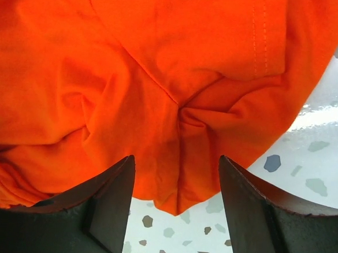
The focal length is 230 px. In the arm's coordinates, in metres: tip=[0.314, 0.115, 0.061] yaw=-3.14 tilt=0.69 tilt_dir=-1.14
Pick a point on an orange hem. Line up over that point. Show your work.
Orange hem: pixel (177, 182)
Where the gripper would land: (187, 150)
Gap right in the picture ≈ -0.008 m
Gap up in the picture ≈ -0.029 m
Picture right, in the arm's axes = (cos(yaw), sin(yaw)) = (cos(-3.14), sin(-3.14)) = (-1.000, -0.002)
Picture up, in the arm's axes = (-sin(yaw), cos(yaw)) = (0.002, -1.000)
Move = gap right × picture right + gap up × picture up = -0.008 × (-1.000, -0.002) + (-0.029) × (0.002, -1.000) = (0.008, 0.029) m
New position = tip + move = (0.314, 0.115) + (0.008, 0.029) = (0.322, 0.144) m
Length of the move = √(0.008² + 0.029²) = 0.030 m
Lined up before moving (within 0.02 m)? 0.030 ≥ 0.02, so no
